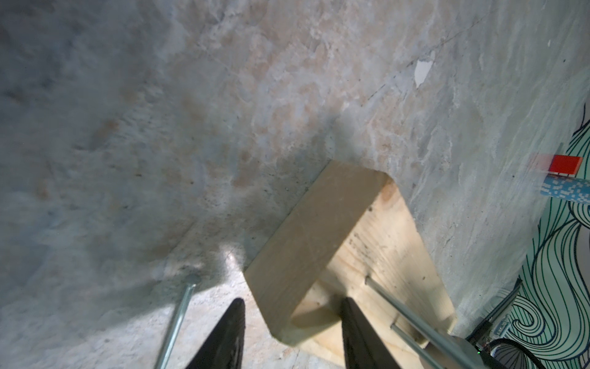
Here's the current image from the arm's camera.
> What's the depth to the point at x=251, y=265 (mm)? No need to be exact.
Approximately 108 mm
> Range to the point at x=517, y=152 (mm)? No need to be exact.
Approximately 281 mm
> Report the depth value at the point at x=261, y=48. Answer in mm. No need to be exact.
Approximately 87 mm
> distance from camera to the point at x=339, y=262 (mm)? No need to be exact.
Approximately 86 mm
> Quick one: depth of the point at x=292, y=317 (mm)? No need to be exact.
Approximately 80 mm
> Estimate the true distance between the point at x=339, y=262 and the point at x=251, y=265. Answer in mm. No need to be exact.
Approximately 48 mm
> Tell me if the point at x=224, y=112 is nearer to the camera than 100 mm.
Yep
